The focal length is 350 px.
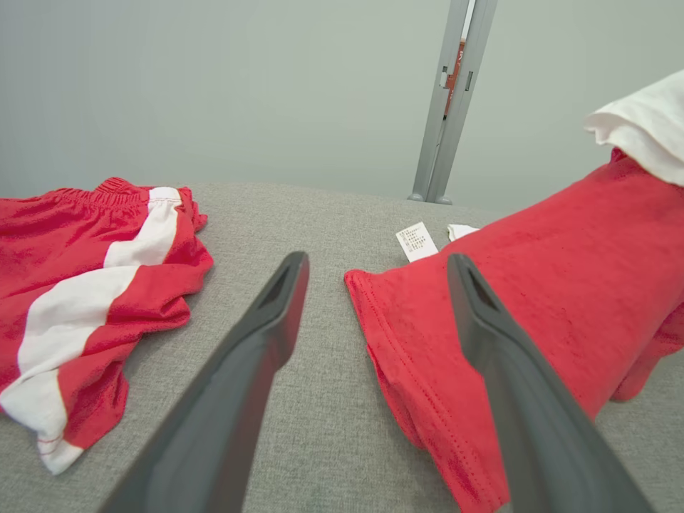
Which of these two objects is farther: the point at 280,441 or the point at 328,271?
the point at 328,271

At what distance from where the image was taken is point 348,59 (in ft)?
2.032

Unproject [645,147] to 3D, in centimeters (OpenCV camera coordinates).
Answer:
(17.3, -6.2, 18.1)

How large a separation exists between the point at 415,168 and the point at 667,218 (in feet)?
1.910

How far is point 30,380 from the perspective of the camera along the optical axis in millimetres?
173

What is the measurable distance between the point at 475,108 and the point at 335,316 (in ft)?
1.931

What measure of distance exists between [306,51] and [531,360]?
0.681 m

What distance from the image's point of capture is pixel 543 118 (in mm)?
654

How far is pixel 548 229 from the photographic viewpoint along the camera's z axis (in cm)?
20.6

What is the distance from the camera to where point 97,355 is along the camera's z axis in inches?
7.44

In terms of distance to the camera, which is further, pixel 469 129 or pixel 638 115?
pixel 469 129

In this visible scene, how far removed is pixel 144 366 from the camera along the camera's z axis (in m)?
0.211

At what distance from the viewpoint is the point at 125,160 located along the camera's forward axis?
0.749 m

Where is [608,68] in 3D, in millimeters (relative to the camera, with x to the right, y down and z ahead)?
(498, -353, 594)

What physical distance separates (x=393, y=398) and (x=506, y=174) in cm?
67.4

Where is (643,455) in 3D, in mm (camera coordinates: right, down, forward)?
(170, 114, 182)

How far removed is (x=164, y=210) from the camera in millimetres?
277

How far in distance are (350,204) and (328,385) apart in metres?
0.247

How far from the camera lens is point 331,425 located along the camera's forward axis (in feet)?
0.625

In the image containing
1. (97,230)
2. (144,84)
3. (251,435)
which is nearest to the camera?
(251,435)

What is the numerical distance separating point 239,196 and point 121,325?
0.728ft

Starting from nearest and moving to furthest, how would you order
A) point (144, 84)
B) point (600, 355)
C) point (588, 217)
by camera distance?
point (600, 355) → point (588, 217) → point (144, 84)

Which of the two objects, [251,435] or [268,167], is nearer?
[251,435]
